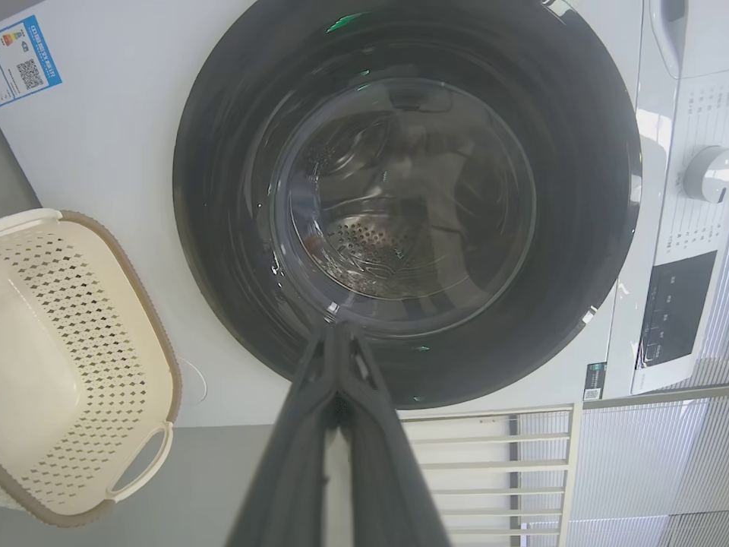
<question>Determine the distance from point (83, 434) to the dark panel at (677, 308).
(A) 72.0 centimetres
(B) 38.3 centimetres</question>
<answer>A</answer>
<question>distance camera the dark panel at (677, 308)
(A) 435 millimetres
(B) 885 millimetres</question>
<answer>A</answer>
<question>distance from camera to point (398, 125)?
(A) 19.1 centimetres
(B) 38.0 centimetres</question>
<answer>B</answer>
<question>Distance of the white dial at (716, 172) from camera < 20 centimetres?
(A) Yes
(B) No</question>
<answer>B</answer>
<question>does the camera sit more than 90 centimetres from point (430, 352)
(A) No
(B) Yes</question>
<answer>A</answer>
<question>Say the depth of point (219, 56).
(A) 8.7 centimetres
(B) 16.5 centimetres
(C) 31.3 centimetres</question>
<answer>C</answer>
